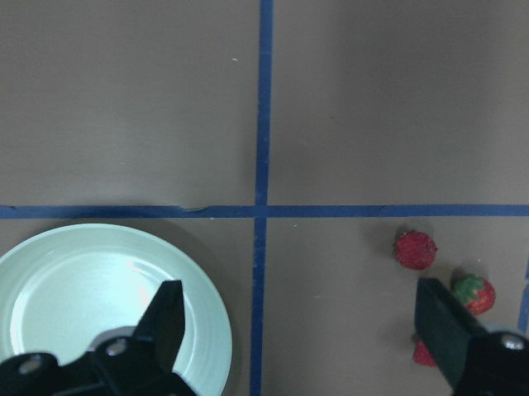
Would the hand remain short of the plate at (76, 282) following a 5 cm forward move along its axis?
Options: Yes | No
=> Yes
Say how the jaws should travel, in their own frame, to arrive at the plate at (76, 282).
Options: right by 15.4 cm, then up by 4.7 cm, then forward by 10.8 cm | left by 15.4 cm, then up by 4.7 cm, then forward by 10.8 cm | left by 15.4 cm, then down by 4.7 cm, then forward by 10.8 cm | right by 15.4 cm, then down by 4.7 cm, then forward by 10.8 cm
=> left by 15.4 cm, then down by 4.7 cm, then forward by 10.8 cm
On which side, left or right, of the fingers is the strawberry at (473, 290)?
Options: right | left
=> right
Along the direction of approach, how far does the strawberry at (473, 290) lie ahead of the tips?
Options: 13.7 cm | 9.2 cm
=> 13.7 cm
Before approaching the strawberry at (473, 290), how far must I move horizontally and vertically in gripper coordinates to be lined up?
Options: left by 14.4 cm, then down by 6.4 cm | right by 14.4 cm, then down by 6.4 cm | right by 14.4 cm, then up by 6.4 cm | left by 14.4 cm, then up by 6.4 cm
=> right by 14.4 cm, then down by 6.4 cm
